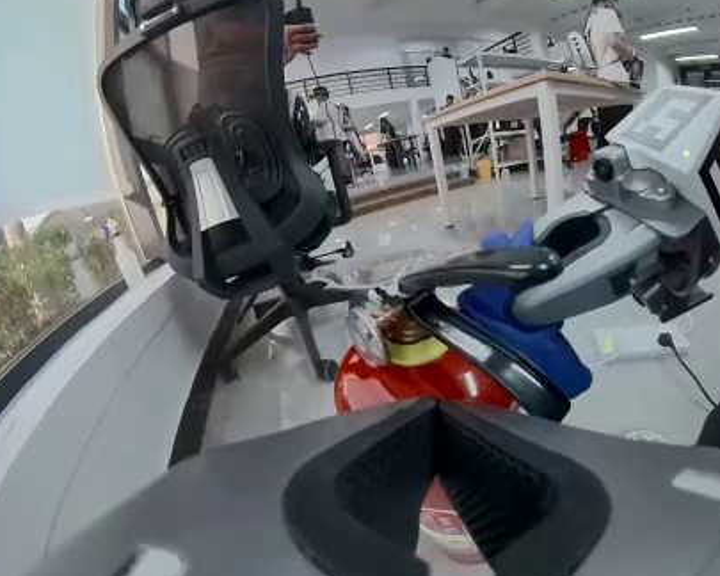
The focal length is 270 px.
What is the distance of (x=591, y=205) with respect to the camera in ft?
0.466

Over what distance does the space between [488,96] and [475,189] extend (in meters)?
2.082

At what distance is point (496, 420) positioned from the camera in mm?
78

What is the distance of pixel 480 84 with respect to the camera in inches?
115.45

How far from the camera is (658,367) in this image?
36.5 cm

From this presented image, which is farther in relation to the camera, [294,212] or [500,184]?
[500,184]

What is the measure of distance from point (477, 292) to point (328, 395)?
2.158 ft

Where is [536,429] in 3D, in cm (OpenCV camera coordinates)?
(5.2, 4.6, 6.6)

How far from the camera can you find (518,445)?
0.062 meters

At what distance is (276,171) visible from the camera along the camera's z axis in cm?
67.3

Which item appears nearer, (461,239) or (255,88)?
(255,88)

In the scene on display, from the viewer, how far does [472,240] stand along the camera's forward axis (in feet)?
4.609

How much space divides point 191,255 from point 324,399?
20.08 inches

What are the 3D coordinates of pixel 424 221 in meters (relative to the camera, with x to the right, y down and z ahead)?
(0.499, -0.537, 2.066)

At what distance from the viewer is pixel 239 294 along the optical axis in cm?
73.3

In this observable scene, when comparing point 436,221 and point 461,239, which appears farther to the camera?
point 436,221

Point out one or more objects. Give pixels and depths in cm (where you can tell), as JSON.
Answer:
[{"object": "extinguisher", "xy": [397, 377]}, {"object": "cloth", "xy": [537, 336], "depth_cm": 15.1}]

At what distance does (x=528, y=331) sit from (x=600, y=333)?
2.076 feet
